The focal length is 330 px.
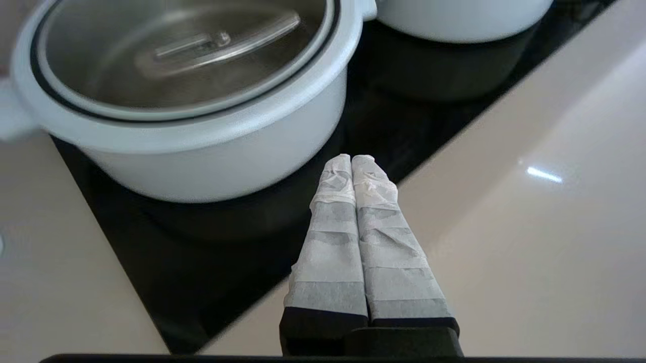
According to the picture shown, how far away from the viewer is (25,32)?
31.5 cm

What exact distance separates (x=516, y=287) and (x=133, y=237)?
0.38 meters

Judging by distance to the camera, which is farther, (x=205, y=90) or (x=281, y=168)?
(x=205, y=90)

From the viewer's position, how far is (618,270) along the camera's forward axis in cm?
30.7

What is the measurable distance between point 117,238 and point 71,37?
0.780 ft

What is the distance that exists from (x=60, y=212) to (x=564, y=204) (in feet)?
1.77

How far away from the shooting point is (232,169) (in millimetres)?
300

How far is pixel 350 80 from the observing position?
44.7 centimetres

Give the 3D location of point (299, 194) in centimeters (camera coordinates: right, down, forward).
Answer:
(-2.8, 0.9, 36.1)

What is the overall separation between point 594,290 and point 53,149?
601 mm

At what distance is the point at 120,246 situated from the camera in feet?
1.08

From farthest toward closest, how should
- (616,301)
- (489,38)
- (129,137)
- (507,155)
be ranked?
(489,38) > (507,155) > (616,301) > (129,137)

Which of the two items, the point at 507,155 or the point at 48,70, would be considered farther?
the point at 507,155

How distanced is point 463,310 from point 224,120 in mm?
264

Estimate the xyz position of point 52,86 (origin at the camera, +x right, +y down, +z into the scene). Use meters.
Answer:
(-0.232, -0.085, 0.275)

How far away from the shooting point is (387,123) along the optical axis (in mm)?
406

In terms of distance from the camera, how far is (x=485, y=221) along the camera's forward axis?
336 mm

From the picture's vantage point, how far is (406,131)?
1.307ft

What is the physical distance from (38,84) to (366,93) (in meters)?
0.34

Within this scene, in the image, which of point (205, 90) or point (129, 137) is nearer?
point (129, 137)

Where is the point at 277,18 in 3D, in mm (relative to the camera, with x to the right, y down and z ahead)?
(-65, -234, 454)

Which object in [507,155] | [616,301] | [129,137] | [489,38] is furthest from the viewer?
[489,38]

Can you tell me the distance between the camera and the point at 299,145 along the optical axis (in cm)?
32.7
